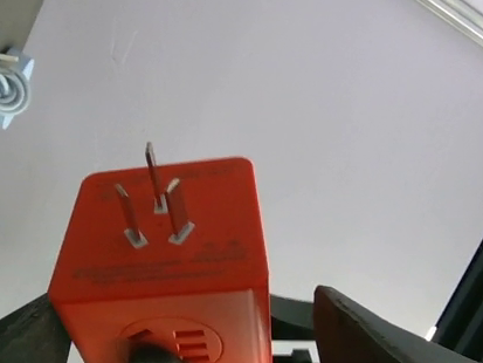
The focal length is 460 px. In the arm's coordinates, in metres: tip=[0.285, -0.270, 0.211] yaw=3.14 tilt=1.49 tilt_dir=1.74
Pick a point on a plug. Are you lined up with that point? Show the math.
Plug: pixel (163, 265)
Spot straight below the gripper: left of the image
Offset right in the image ~ 0.019 m
Offset up in the image ~ 0.012 m
Image right, in the arm's axes = (cos(yaw), sin(yaw)) = (cos(3.14), sin(3.14)) = (-1.000, 0.002)
Image up, in the arm's axes = (-sin(yaw), cos(yaw)) = (-0.002, -1.000)
Move = offset right * image right + offset up * image up = 0.019 * (-1.000, 0.002) + 0.012 * (-0.002, -1.000) = (-0.019, -0.012) m
Target = tip + move = (0.285, -0.270) + (-0.019, -0.012) = (0.266, -0.282) m
Length of the move = sqrt((-0.019)**2 + (-0.012)**2) = 0.022 m
Lined up (within 0.02 m)? 0.022 >= 0.02, so no
